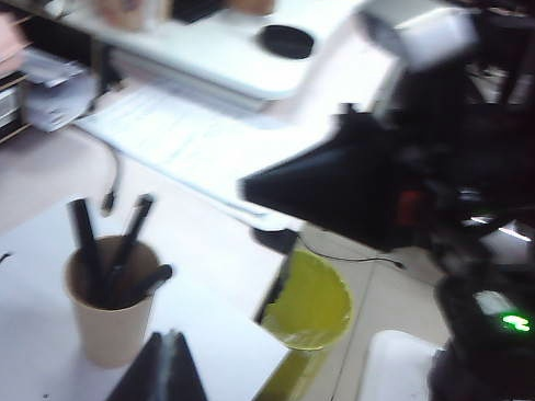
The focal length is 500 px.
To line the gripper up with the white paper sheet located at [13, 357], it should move 16 centimetres left and 27 centimetres down.
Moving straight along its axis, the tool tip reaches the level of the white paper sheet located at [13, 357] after 21 centimetres.
